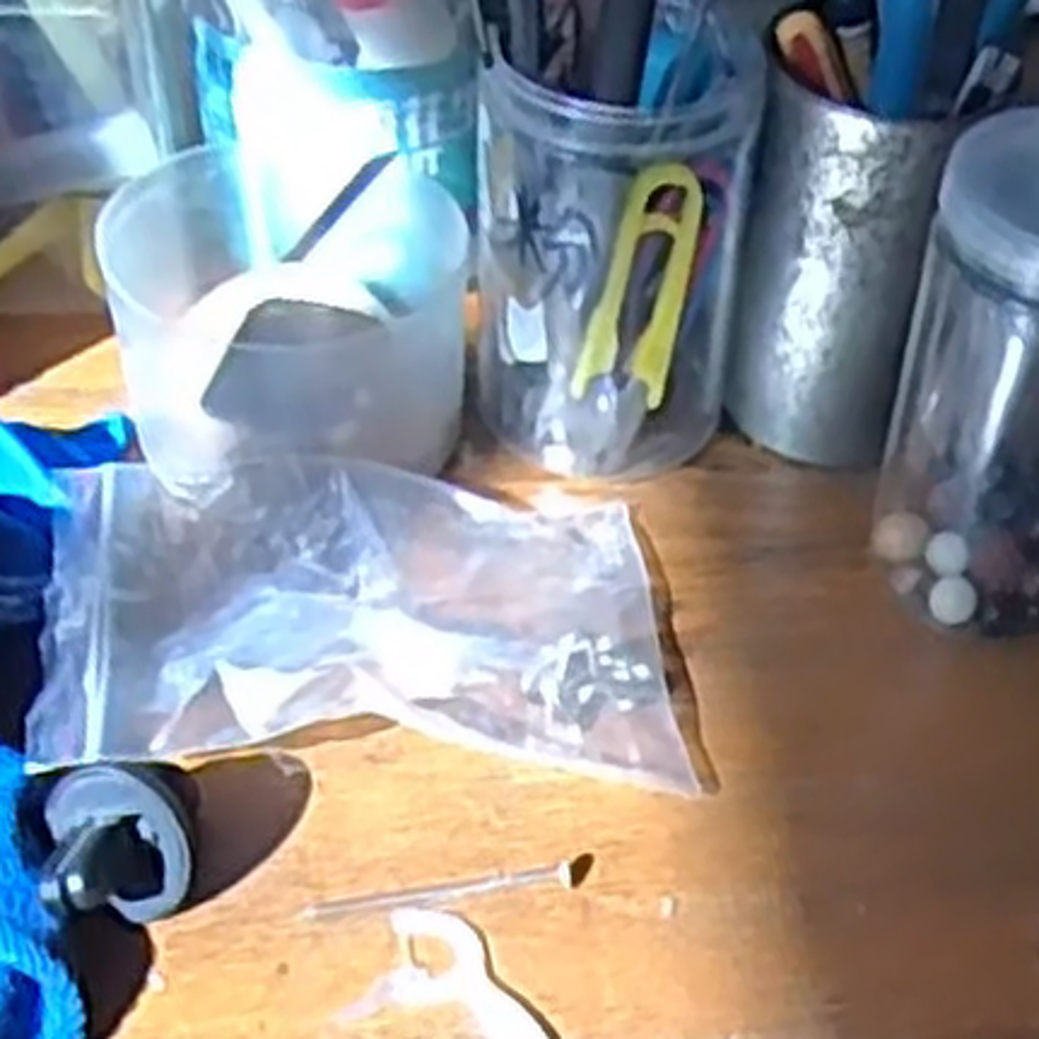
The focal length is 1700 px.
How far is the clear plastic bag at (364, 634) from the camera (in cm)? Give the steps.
Opposite edges: (47, 604), (663, 626)
Physical size ≈ 15.3 cm
Size in pixels = √((663 − 47)² + (626 − 604)²) = 616 px
Depth = focal length × physical size / size in pixels = 1700 × 15.3 / 616 = 42.2 cm
